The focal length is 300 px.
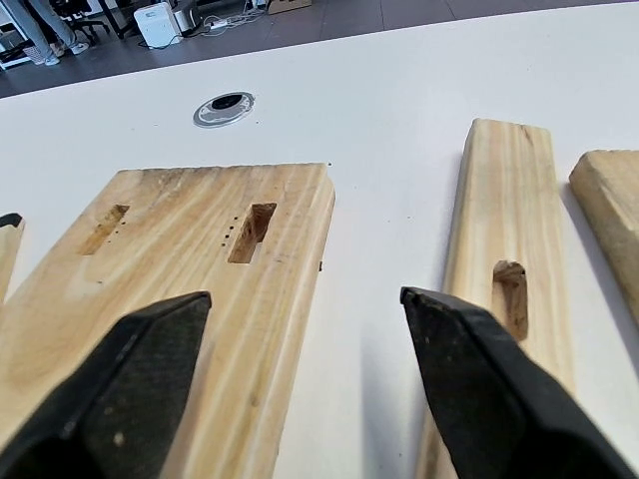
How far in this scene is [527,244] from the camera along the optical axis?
0.123 m

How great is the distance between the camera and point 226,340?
11.0 cm

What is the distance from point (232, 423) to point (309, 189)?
0.352 feet

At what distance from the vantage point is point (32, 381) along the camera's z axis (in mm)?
115

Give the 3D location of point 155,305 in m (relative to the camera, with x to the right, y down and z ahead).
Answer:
(-0.042, 0.010, 0.080)

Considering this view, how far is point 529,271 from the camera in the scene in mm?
116

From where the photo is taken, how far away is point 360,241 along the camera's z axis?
0.526 feet

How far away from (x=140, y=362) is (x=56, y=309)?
106 millimetres

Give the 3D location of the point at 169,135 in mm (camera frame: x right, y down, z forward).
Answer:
(-127, -117, 268)

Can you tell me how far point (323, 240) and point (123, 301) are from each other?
0.093 meters

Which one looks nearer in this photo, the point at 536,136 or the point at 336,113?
the point at 536,136

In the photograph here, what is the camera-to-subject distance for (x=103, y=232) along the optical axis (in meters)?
0.164

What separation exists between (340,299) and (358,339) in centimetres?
2.2

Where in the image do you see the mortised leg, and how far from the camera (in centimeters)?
(503, 249), 12.4 centimeters

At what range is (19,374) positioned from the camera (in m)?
0.118

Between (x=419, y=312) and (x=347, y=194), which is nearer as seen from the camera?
(x=419, y=312)

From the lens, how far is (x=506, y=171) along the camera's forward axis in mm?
149

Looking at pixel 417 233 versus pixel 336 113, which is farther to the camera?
pixel 336 113
